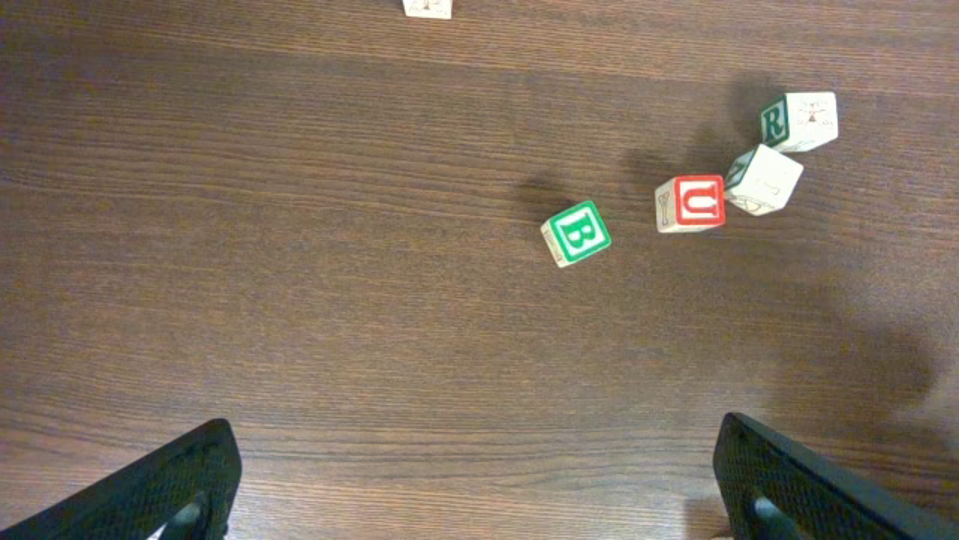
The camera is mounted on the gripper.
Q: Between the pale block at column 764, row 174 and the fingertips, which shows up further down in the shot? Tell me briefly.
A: In the shot, the fingertips appear further down.
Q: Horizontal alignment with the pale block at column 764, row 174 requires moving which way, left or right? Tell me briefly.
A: Right.
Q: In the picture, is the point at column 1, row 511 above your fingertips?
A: No.
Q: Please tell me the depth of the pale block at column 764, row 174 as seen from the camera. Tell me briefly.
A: The pale block at column 764, row 174 sits about 296 millimeters away.
